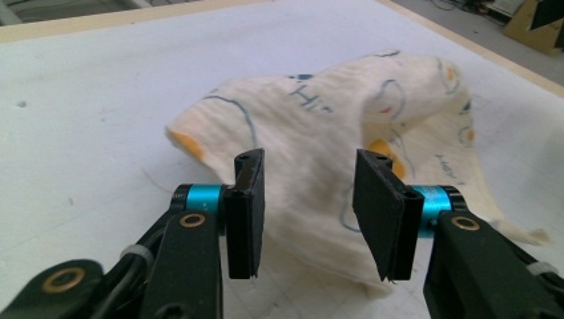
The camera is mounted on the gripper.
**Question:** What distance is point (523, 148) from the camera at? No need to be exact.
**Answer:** 285 mm

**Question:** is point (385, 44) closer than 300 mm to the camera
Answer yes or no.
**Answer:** no

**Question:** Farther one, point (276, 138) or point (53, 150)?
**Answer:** point (53, 150)

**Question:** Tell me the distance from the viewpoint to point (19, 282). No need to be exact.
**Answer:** 136 mm

